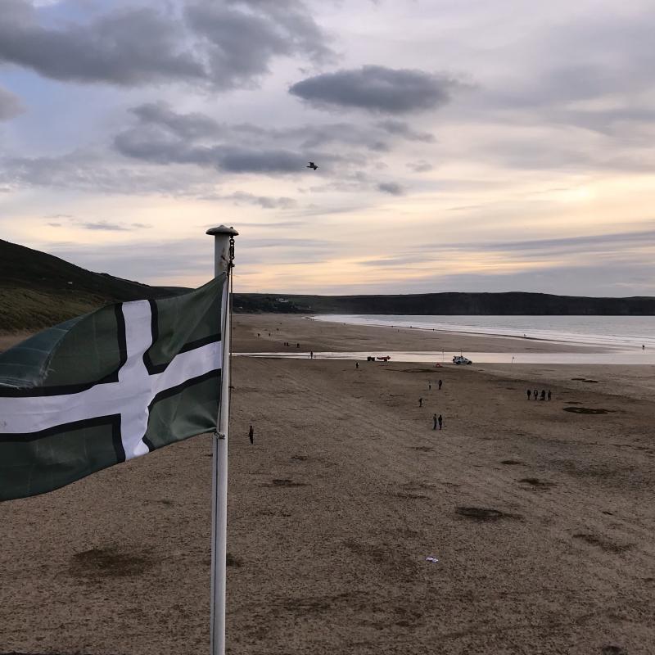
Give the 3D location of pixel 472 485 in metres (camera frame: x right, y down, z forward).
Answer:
(4.68, 5.13, 21.20)

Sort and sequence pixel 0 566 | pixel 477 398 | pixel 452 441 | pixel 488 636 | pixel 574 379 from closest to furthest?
pixel 488 636 < pixel 0 566 < pixel 452 441 < pixel 477 398 < pixel 574 379

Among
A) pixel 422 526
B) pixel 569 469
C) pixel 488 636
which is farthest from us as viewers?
pixel 569 469

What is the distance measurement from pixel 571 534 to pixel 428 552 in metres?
4.04

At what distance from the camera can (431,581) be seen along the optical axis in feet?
44.8

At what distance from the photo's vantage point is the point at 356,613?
12.2 metres

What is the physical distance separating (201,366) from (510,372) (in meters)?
58.6

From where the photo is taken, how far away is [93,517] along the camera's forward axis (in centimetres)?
1734

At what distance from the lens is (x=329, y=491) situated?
20.2 m

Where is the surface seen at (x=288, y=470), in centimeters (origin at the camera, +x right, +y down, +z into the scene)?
(-136, 498, 2284)

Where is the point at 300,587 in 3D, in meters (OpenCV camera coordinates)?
(-0.56, 5.27, 13.28)

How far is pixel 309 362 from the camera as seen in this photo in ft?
219

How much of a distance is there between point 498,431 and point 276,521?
1683 cm

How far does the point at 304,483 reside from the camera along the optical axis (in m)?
21.2

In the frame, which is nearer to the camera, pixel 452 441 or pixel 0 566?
pixel 0 566

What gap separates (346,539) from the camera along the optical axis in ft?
52.9

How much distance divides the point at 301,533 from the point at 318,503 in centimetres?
264

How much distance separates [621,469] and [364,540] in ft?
40.9

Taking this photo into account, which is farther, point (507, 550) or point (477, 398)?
point (477, 398)

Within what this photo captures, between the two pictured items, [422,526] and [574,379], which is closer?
[422,526]

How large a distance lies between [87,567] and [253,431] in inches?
600

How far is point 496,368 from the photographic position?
66938 mm

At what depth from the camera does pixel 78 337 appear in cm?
624
